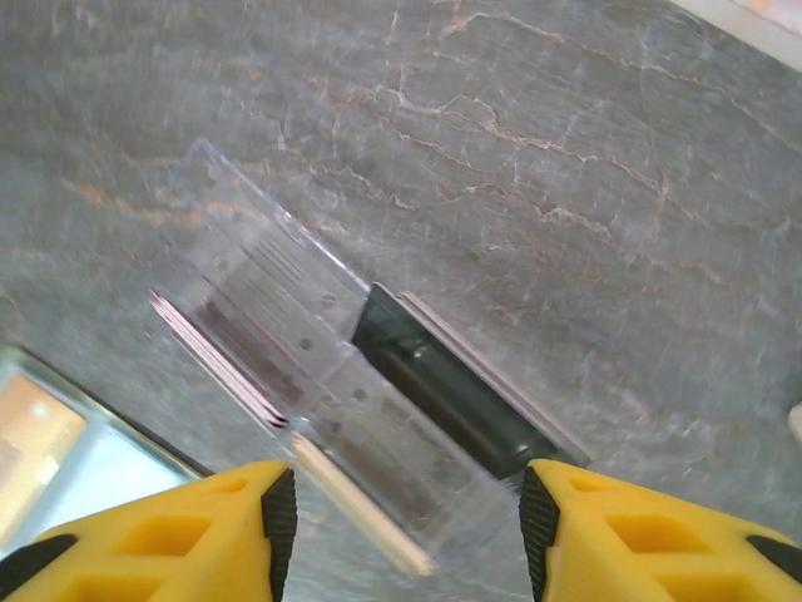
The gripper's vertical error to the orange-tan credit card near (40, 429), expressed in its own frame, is 122 mm down.
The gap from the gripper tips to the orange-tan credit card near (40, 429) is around 290 mm.
